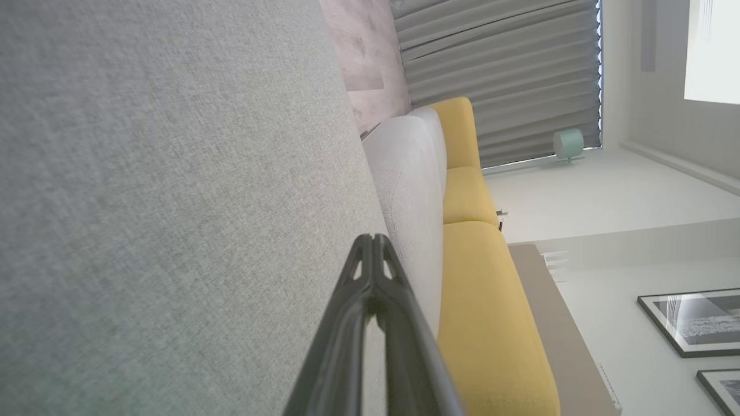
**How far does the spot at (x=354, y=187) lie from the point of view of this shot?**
About 29.6 cm.

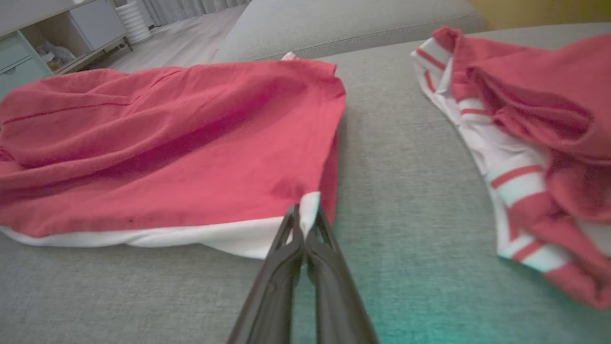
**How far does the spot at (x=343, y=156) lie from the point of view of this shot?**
About 15.3 cm.

